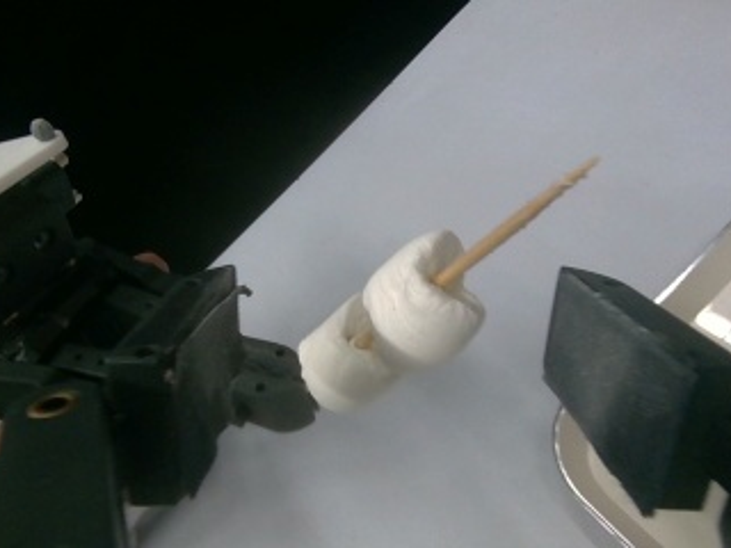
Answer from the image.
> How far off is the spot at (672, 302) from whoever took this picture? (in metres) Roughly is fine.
0.20 m
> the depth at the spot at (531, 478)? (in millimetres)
209 mm
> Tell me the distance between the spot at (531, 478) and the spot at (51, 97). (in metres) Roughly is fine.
0.99 m
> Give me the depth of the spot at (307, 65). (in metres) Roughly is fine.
0.92 m
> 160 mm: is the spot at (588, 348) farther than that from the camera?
no
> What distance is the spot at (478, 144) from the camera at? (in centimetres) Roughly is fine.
35 cm
